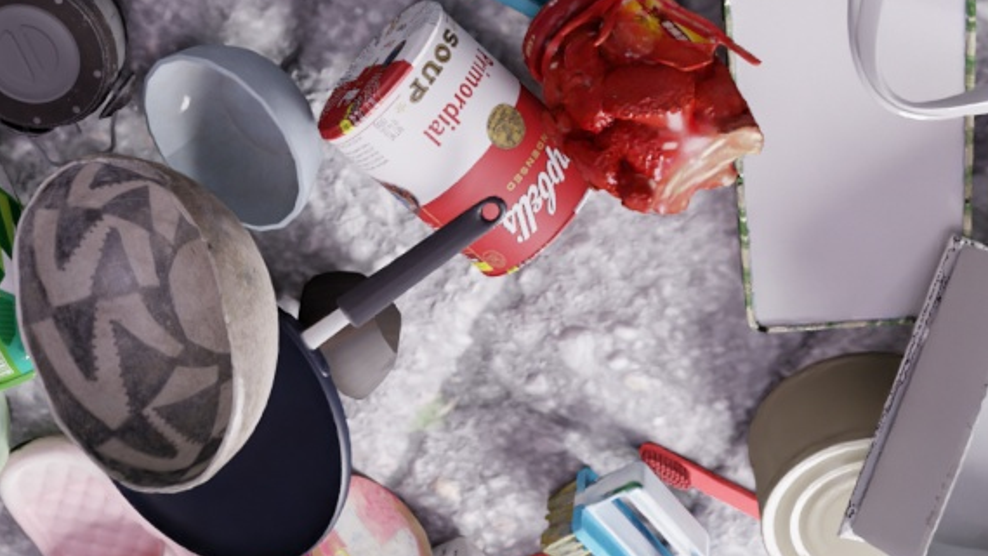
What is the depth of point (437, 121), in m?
0.759
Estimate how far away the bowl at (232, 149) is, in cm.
82.9
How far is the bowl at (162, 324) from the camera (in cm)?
83.2
